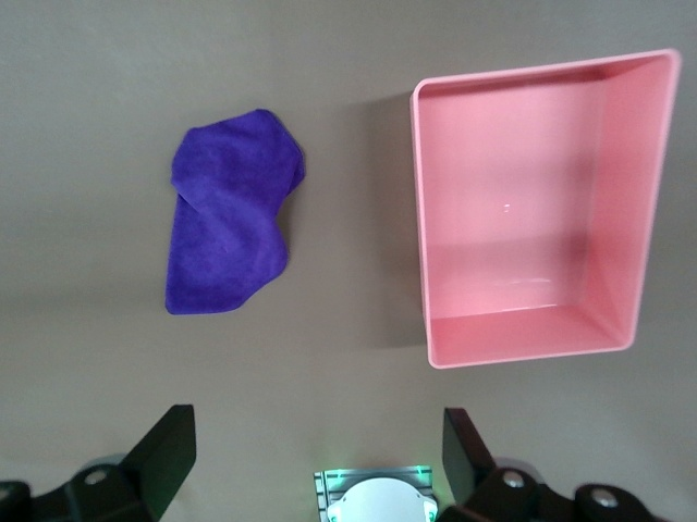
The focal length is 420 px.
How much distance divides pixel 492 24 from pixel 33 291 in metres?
0.671

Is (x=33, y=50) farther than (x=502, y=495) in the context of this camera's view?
Yes

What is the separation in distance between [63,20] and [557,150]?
57.1cm

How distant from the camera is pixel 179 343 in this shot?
60.4 centimetres

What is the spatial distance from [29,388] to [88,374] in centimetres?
9.8

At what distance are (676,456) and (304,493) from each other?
618 millimetres

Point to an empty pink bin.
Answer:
(424,218)

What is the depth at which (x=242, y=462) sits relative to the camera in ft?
2.266

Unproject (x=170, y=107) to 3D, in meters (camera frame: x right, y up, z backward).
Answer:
(-0.209, 0.181, -0.485)

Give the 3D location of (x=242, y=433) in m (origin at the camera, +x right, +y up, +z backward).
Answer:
(-0.173, -0.272, -0.666)

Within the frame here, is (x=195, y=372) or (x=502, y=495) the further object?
(x=195, y=372)

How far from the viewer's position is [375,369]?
62.0 cm

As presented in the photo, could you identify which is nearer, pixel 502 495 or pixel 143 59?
pixel 502 495

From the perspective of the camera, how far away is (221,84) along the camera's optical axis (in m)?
0.476

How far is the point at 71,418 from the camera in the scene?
2.148 ft

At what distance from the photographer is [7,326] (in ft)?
1.943

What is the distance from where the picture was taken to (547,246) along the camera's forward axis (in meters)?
0.542

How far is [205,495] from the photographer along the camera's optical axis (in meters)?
0.719
